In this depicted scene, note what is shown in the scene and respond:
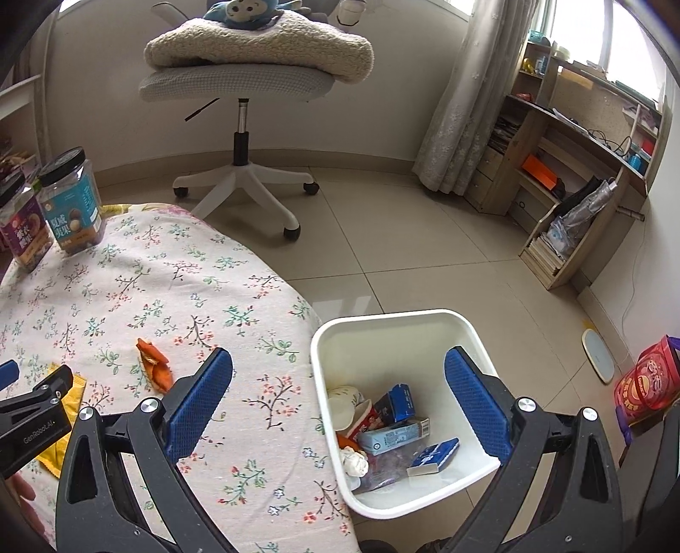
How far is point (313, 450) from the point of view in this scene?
19.2 centimetres

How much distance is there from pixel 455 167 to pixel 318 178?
68.0 centimetres

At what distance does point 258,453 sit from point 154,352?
13.4 cm

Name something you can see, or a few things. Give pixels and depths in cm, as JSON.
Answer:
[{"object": "white swivel chair", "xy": [255, 77], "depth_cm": 39.8}, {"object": "white trash bin", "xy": [383, 328], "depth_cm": 32.0}]

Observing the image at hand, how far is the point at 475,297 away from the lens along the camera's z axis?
790 mm

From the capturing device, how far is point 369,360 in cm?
35.3

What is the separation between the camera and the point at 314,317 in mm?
343

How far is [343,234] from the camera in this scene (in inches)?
34.36

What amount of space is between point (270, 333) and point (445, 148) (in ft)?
3.89

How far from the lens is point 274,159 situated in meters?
1.15

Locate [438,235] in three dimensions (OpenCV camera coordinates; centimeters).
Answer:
(40.0, -17.5, 100.7)

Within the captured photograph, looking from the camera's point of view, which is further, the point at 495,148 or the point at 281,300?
the point at 495,148

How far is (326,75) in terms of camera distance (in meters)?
0.45

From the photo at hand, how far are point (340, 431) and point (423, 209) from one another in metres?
1.03

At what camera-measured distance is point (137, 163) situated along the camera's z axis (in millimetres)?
877

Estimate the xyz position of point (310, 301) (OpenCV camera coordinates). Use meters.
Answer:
(-0.075, 0.059, 0.648)

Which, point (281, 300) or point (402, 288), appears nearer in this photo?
point (281, 300)

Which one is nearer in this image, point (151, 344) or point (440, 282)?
point (151, 344)
